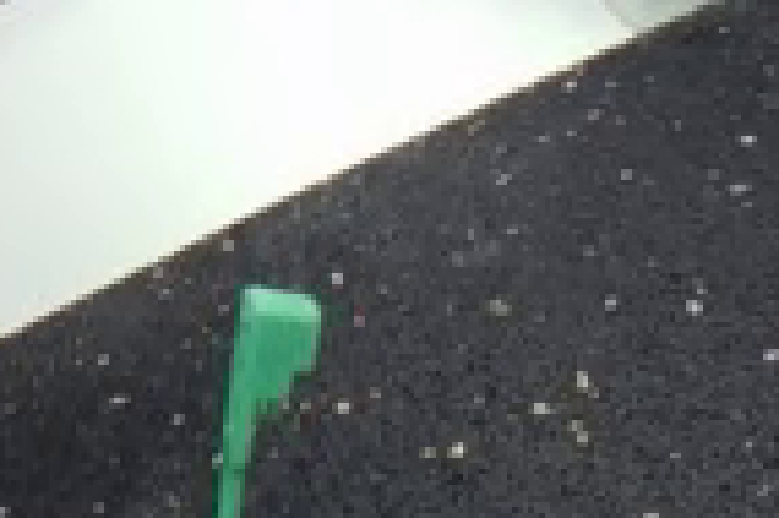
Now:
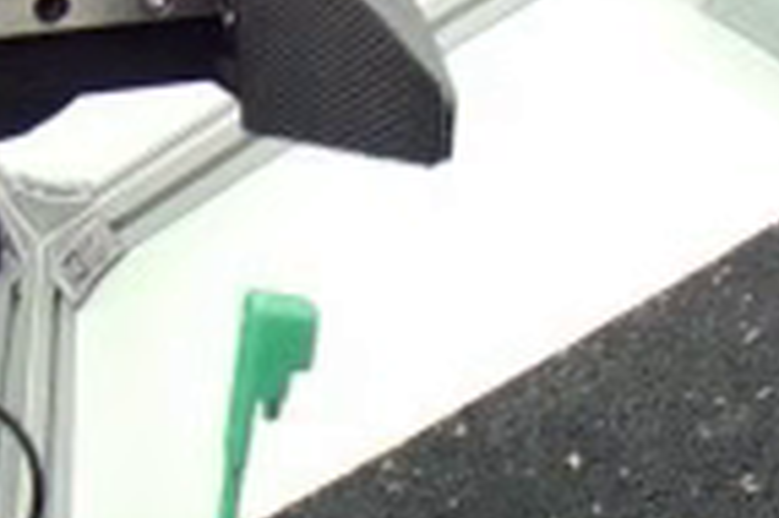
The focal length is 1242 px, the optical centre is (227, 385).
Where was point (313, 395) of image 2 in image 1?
[80, 208]
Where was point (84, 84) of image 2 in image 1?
moved
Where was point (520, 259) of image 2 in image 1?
[281, 96]
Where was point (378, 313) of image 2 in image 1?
[143, 136]
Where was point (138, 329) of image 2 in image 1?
out of view
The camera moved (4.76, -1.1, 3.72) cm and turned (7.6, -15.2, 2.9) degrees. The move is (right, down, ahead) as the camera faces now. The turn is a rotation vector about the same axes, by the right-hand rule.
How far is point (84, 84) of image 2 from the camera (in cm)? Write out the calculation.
Match in image 1: it moved, so can't triangulate
Depth by eye ≈ 22.1 cm
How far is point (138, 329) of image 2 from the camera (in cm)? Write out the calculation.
Match in image 1: out of view, so can't triangulate
Depth by eye ≈ 72.9 cm
